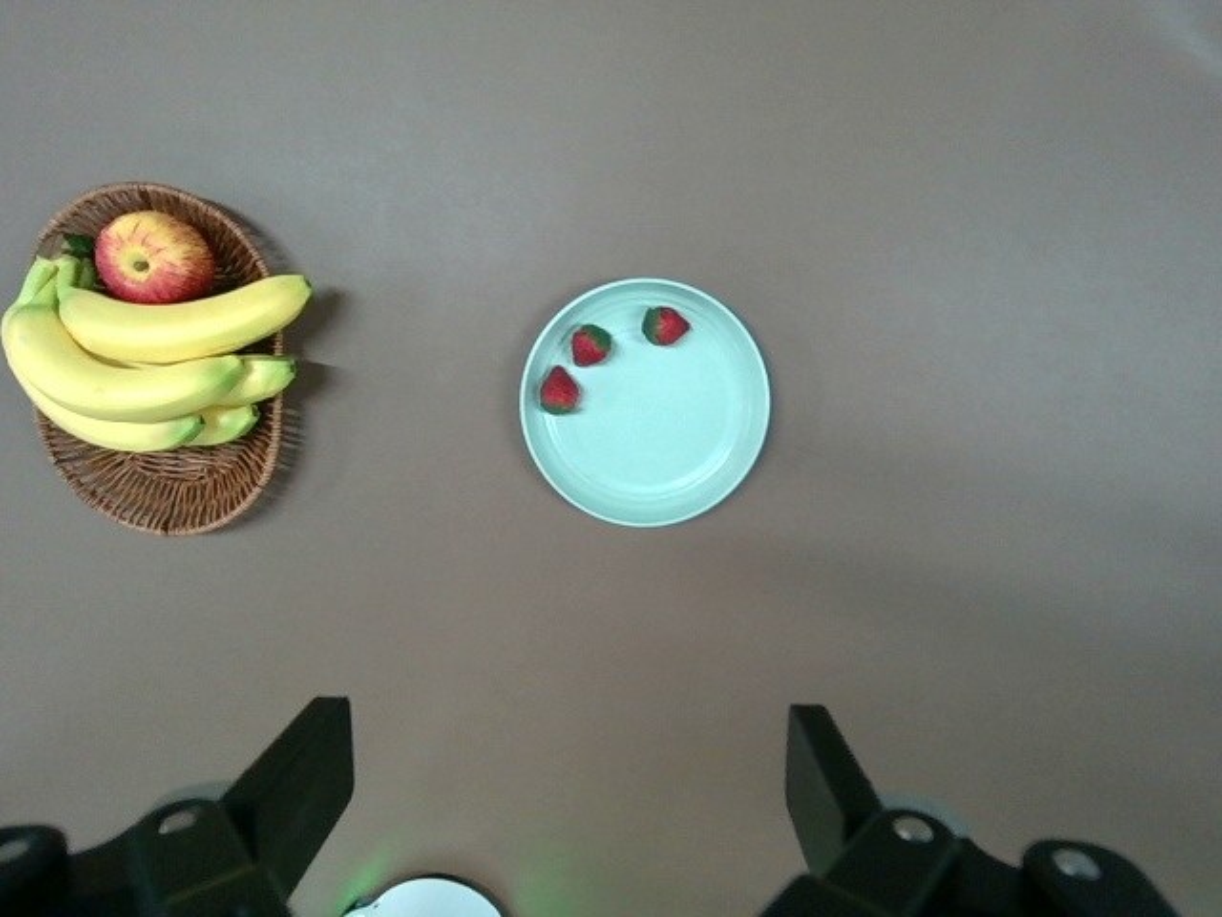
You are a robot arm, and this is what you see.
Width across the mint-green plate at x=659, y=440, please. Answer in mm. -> Around 198 mm.
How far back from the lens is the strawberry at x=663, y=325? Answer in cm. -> Around 57.1 cm.
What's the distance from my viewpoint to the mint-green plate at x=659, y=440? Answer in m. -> Around 0.617 m.
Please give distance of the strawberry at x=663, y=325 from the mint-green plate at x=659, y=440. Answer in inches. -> Around 3.9 in.
